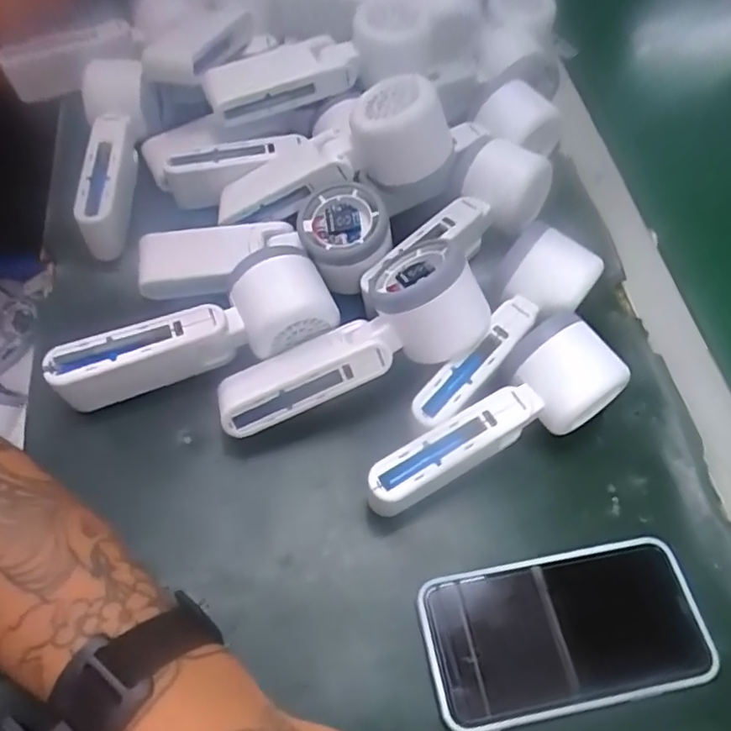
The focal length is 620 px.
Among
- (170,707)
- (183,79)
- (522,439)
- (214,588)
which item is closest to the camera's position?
(170,707)

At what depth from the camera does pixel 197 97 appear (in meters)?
0.43

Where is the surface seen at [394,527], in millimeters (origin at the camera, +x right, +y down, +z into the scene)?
(17, 93, 358)

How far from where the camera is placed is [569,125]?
0.47m

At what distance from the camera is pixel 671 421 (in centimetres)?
39.6

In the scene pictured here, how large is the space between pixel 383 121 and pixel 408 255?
0.09 metres

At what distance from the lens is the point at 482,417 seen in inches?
13.71

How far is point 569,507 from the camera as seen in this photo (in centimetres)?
36.3

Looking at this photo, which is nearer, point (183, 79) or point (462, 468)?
point (462, 468)

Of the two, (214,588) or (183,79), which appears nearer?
(214,588)

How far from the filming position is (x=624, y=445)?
389 mm

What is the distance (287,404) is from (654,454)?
0.750ft

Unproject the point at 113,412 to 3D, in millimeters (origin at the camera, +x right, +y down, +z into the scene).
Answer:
(-153, 28, 379)

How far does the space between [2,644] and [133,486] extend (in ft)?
0.39

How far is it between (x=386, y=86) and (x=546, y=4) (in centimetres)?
24.2

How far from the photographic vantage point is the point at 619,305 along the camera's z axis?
0.44 metres

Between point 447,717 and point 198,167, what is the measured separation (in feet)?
1.20

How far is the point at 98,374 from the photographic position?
349 mm

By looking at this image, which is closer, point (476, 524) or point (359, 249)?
point (476, 524)

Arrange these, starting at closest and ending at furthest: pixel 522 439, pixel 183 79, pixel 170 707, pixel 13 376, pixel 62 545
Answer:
1. pixel 170 707
2. pixel 62 545
3. pixel 522 439
4. pixel 183 79
5. pixel 13 376

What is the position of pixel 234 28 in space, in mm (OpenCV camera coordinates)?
(-94, -243, 450)

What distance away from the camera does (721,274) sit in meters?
0.96

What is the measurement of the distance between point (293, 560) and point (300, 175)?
24.2 cm
